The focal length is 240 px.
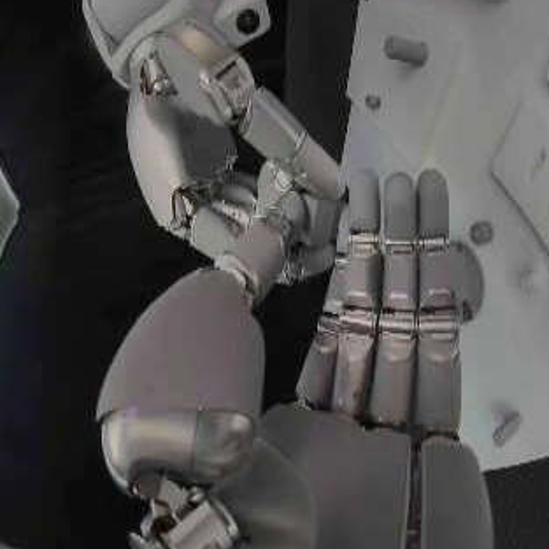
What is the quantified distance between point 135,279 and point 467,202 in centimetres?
101.2

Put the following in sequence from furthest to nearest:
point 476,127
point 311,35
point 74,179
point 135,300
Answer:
point 74,179, point 135,300, point 311,35, point 476,127

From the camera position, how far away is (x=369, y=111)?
22.9 cm

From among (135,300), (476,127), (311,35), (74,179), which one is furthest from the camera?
(74,179)

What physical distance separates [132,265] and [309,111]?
33.34 inches

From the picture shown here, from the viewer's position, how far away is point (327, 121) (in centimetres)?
37.6

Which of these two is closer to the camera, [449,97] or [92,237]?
[449,97]

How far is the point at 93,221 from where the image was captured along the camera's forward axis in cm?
106.8

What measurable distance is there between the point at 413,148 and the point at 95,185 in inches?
65.79

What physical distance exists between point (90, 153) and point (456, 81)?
1.688 m

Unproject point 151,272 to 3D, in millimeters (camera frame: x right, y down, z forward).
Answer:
(-483, -5, 874)

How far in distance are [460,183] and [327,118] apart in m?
0.284

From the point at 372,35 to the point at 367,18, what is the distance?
0.068ft

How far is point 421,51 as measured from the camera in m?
0.135

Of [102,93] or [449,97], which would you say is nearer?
[449,97]

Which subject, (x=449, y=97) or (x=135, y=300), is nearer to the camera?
(x=449, y=97)

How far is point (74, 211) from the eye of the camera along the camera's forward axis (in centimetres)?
114.1

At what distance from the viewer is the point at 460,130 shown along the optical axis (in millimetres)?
133

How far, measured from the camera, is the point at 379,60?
186 mm

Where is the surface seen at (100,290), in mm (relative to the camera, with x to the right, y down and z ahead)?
(-739, 54, 866)

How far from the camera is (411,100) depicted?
0.167m

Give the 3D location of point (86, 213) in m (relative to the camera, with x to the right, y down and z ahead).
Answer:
(-1.076, -0.277, 1.113)

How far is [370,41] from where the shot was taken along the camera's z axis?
190mm
